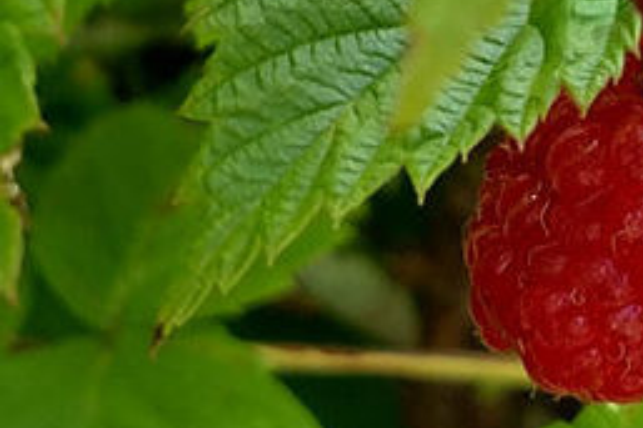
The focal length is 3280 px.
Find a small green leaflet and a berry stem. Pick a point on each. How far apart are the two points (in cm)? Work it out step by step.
Small green leaflet: at (346, 68), depth ~ 17.5 cm
Berry stem: at (396, 364), depth ~ 23.5 cm
Offset in the image plane ~ 2.0 cm
Depth offset = 23.5 - 17.5 = 6.0 cm
Straight-line distance = sqrt(offset in the image plane**2 + depth offset**2) = sqrt(2.0**2 + 6.0**2) = 6.3 cm
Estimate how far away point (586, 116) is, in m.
0.176
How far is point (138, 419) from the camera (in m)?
0.230
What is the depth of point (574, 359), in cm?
17.4
